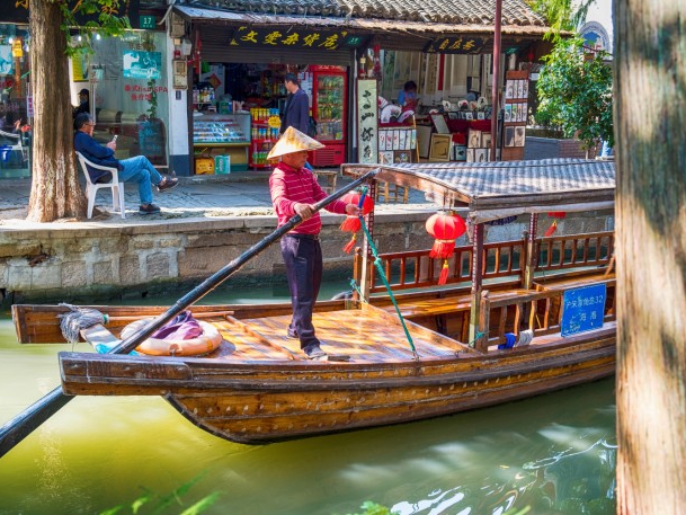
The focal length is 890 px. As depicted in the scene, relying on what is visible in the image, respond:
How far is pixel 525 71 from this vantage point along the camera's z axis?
1522cm

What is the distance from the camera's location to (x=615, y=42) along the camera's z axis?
7.40 ft

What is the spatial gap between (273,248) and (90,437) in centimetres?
469

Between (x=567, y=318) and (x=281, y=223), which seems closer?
(x=281, y=223)

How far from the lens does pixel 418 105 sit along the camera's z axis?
1691 centimetres

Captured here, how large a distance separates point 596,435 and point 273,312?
107 inches

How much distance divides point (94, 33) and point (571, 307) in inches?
327

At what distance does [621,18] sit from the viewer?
2.23 meters

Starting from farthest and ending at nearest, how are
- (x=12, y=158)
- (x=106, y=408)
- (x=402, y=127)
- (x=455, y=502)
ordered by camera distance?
(x=402, y=127) > (x=12, y=158) > (x=106, y=408) > (x=455, y=502)

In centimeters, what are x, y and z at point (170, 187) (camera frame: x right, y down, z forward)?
(-221, -90, 1137)

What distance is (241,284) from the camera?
35.3ft

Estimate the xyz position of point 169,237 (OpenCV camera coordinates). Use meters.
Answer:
(-1.95, -0.23, 9.99)

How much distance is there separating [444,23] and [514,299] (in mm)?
8898

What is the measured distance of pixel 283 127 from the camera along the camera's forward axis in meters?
11.7

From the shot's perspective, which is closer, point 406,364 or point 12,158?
point 406,364

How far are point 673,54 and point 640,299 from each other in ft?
1.96

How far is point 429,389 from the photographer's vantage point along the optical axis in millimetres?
6440

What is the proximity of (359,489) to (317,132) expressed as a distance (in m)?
9.67

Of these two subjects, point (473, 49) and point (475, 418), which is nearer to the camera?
point (475, 418)

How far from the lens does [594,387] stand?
7.86m

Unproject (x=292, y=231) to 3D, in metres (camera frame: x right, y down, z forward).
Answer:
(-0.34, -0.18, 6.04)

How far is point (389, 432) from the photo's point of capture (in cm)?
659

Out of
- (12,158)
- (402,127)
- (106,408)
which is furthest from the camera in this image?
(402,127)
